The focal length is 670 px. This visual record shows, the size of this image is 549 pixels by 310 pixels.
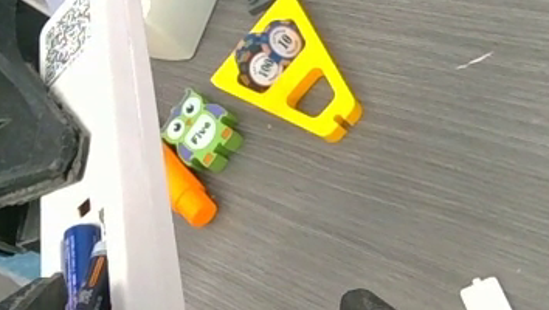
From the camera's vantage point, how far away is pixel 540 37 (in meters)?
0.462

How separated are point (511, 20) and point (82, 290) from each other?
39.8 cm

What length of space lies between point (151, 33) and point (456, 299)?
1.087ft

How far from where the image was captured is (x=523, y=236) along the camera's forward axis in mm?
427

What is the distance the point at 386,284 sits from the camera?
0.458 metres

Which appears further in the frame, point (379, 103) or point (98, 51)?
point (379, 103)

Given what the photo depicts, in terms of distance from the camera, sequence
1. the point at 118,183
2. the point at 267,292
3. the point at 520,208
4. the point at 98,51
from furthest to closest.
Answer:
1. the point at 267,292
2. the point at 520,208
3. the point at 98,51
4. the point at 118,183

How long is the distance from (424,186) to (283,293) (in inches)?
4.99

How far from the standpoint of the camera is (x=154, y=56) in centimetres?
61.5

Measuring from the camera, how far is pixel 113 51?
197 mm

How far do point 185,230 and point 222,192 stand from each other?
0.045 metres

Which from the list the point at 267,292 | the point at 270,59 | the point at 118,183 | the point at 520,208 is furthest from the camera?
the point at 270,59

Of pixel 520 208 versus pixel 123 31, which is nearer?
pixel 123 31

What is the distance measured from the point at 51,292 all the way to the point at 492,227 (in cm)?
35.4

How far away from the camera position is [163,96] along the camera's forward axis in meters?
0.611

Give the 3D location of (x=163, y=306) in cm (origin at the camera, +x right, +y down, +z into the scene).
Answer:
(-2.6, 3.5, 15.2)

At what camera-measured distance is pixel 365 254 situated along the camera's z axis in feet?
1.548

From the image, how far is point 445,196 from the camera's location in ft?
1.504

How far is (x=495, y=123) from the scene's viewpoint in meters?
0.459

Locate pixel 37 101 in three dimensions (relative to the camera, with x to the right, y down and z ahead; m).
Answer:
(-0.068, -0.015, 0.190)

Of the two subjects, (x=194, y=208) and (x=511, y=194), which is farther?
(x=194, y=208)

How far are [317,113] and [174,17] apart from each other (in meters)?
0.155

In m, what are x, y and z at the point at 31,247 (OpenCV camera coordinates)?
(-0.089, 0.034, 0.236)
